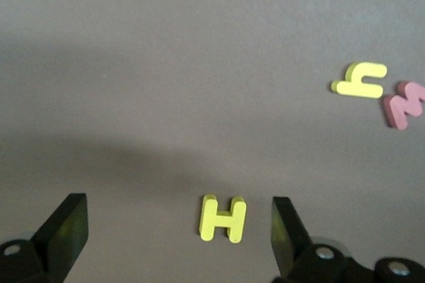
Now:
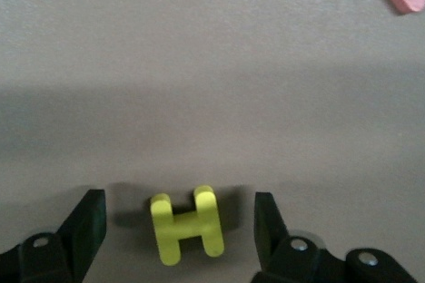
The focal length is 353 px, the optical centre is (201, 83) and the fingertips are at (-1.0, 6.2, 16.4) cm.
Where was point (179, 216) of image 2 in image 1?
[219, 211]
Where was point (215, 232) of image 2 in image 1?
[239, 227]
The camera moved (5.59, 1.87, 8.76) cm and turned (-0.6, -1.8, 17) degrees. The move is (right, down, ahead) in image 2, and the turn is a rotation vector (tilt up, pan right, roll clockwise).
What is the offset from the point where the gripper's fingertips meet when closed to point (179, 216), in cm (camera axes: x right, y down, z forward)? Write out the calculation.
In image 1: (219, 211)
Lens distortion: small
With the camera's turn undone = (219, 211) rotated by (0.6, 1.8, -17) degrees = (266, 195)
Disparity in x = 266 − 179 = 87 px
Pixels from centre = 266 − 201 = 65 px
Depth = (focal length × move right − pixels from centre × move ahead) / disparity = (353 × 5.59 − 65 × 8.76) / 87 = (1973.27 − 569.4) / 87 = 1403.87 / 87 = 16.1 cm
Right of the camera = (x − centre x) × depth / focal length = (179 − 201) × 16.1 / 353 = -1.0 cm
Down from the camera = (y − centre y) × depth / focal length = (216 − 83) × 16.1 / 353 = 6.1 cm
Offset = (right, down, depth) − fingertips = (-1.0, 6.1, 16.1) − (-1.0, 6.2, 16.4) = (0.0, -0.1, -0.3) cm
Is that point where the fingertips would close? yes
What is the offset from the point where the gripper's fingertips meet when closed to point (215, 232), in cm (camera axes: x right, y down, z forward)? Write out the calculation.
In image 1: (239, 227)
Lens distortion: small
With the camera's turn undone = (239, 227) rotated by (0.6, 1.8, -17) degrees = (290, 205)
Disparity in x = 290 − 215 = 75 px
Pixels from centre = 290 − 201 = 89 px
Depth = (focal length × move right − pixels from centre × move ahead) / disparity = (353 × 5.59 − 89 × 8.76) / 75 = (1973.27 − 779.64) / 75 = 1193.63 / 75 = 15.9 cm
Right of the camera = (x − centre x) × depth / focal length = (215 − 201) × 15.9 / 353 = 0.6 cm
Down from the camera = (y − centre y) × depth / focal length = (232 − 83) × 15.9 / 353 = 6.7 cm
Offset = (right, down, depth) − fingertips = (0.6, 6.7, 15.9) − (-1.0, 6.2, 16.4) = (1.6, 0.5, -0.5) cm
Is that point where the fingertips would close? yes
